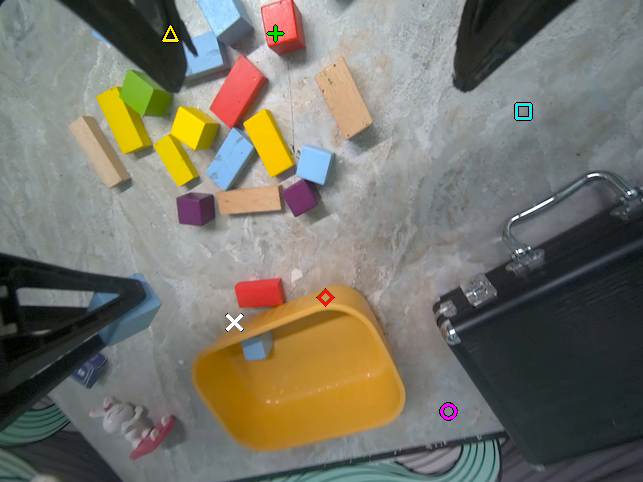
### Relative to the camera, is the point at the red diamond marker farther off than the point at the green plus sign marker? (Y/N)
Y

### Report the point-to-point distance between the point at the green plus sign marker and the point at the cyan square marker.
23.6 centimeters

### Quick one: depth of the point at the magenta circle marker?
38.2 centimeters

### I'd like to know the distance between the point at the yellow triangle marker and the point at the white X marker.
35.2 centimeters

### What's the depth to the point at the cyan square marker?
25.1 centimeters

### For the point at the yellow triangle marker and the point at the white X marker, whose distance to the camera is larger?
the point at the white X marker

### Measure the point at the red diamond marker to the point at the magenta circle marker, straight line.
25.6 centimeters

